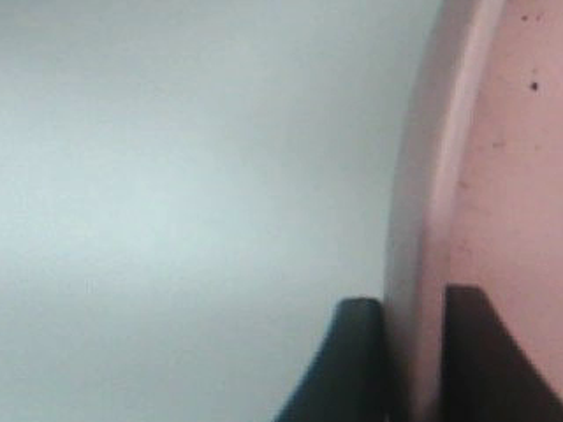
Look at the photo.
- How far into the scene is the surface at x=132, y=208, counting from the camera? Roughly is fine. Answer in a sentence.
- The scene depth at the surface at x=132, y=208 is 24 cm.
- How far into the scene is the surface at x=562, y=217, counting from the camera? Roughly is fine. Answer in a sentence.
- The scene depth at the surface at x=562, y=217 is 14 cm.
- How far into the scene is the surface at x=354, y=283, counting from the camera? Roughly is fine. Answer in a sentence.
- The scene depth at the surface at x=354, y=283 is 26 cm.
